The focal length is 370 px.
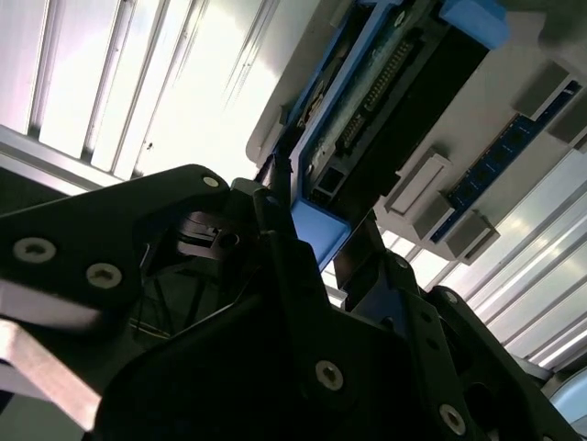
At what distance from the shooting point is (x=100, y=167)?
287mm

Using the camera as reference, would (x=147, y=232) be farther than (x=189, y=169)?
No

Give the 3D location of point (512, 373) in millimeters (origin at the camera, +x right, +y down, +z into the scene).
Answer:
(57, 40, 92)

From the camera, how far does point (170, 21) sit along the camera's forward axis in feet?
0.765

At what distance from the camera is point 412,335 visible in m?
0.085

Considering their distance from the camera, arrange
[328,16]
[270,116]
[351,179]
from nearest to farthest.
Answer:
[351,179] < [328,16] < [270,116]

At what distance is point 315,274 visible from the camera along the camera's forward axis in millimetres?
86

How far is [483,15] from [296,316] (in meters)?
0.083

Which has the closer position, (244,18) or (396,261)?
(396,261)

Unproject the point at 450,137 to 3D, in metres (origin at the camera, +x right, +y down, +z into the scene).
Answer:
(0.114, -0.059, 0.261)

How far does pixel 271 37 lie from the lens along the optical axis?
237 mm

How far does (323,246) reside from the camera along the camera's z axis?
0.403 ft

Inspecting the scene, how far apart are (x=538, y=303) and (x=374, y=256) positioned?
32.0 cm

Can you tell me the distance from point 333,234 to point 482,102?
0.192 meters

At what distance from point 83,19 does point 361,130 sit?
22.3 cm

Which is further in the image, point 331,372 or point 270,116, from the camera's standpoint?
point 270,116

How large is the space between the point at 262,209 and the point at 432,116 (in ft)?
0.182

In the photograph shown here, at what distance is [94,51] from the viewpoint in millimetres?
242

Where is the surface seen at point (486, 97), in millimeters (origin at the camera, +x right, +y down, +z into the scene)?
(133, -82, 246)

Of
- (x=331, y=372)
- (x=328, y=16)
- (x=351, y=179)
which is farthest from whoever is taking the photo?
(x=328, y=16)

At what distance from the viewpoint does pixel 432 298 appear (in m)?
0.115

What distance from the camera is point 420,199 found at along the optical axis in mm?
278

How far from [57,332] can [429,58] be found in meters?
0.104
